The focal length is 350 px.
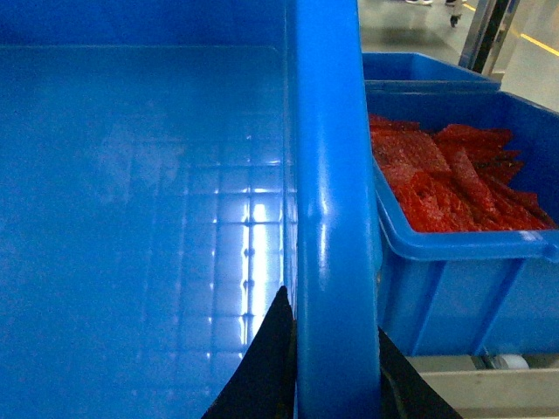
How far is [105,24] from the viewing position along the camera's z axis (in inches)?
10.49

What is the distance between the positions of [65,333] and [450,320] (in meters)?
0.330

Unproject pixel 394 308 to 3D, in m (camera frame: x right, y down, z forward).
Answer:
(0.101, 0.087, 0.330)

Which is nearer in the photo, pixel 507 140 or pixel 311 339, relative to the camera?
pixel 311 339

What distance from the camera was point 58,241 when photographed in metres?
0.234

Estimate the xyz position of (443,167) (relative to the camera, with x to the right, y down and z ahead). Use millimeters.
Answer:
(255, -81, 569)

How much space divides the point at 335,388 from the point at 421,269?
0.830 feet

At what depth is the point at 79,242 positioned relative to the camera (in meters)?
0.234

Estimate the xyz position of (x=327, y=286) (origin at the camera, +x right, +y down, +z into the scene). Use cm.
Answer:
(0.8, 1.5, 7.3)

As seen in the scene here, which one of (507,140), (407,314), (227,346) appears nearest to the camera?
(227,346)

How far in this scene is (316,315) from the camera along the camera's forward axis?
0.071m

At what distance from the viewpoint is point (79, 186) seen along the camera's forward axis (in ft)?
0.808

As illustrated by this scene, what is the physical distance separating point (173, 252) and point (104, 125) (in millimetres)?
114

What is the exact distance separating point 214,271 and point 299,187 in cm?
16.2

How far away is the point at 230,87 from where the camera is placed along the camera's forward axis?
0.886 ft

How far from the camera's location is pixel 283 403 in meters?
0.061

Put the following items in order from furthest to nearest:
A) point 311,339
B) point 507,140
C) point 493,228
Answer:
point 507,140 > point 493,228 > point 311,339

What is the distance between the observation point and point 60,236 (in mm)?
235

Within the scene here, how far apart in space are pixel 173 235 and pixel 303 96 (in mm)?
177

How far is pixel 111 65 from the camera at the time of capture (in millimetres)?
276

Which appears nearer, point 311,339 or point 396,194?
point 311,339

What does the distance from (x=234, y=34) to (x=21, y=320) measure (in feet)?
0.820
